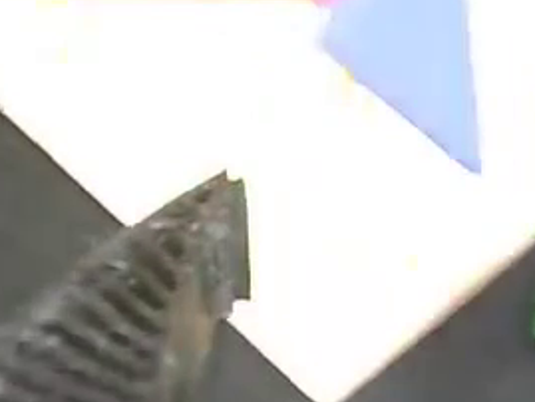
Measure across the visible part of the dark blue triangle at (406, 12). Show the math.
True size ~ 2.7 cm
Opposite edges: (328, 20), (465, 7)
Size in pixels = sqrt((465 - 328)**2 + (20 - 7)**2) = 138 px
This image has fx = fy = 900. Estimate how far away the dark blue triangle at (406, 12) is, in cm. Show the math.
Depth = focal length * true size / size in pixels = 900 * 2.7 / 138 = 17.6 cm
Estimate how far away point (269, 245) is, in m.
0.182
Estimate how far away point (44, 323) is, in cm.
9.4
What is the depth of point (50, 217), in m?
0.178
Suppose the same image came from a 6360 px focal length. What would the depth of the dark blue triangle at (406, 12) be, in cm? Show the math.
Depth = focal length * true size / size in pixels = 6360 * 2.7 / 138 = 124.4 cm
